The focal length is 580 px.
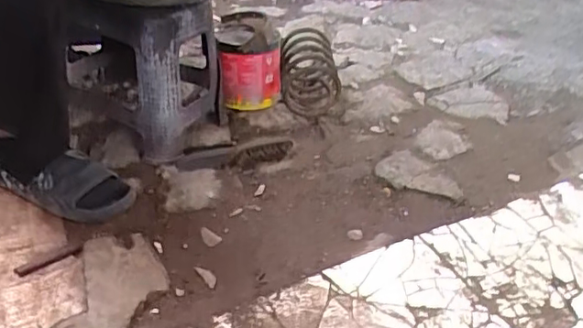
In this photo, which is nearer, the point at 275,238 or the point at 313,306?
the point at 313,306

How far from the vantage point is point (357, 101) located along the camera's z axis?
136.5 centimetres

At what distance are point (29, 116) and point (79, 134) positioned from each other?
35.6 centimetres

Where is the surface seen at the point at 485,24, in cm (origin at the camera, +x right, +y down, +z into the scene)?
(56.6, -40.8, 170.1)

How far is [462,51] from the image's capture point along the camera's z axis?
1.56 m

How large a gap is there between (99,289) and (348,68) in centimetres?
84.5

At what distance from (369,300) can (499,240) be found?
0.884 ft

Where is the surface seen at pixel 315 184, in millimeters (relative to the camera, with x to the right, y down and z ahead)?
(47, 40, 1123)

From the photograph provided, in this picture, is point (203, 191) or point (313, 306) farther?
point (203, 191)

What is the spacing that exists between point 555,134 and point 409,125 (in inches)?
12.16

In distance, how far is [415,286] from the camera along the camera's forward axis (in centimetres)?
92.3

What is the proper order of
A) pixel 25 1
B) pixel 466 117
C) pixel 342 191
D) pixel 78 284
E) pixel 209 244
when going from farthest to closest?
pixel 466 117
pixel 342 191
pixel 209 244
pixel 78 284
pixel 25 1

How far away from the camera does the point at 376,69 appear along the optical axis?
59.38 inches

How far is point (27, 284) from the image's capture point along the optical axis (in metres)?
0.88

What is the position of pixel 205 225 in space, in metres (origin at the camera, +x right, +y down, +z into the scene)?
(-0.154, 0.111, 1.047)

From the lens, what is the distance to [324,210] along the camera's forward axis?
1.07 meters

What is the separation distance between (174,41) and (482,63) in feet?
2.83

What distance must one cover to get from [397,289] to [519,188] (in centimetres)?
36.3

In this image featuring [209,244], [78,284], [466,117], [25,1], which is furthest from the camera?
[466,117]

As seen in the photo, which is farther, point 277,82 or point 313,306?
point 277,82

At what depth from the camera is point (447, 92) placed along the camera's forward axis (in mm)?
1399

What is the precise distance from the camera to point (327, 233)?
1.03m

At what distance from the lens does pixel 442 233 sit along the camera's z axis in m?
1.02
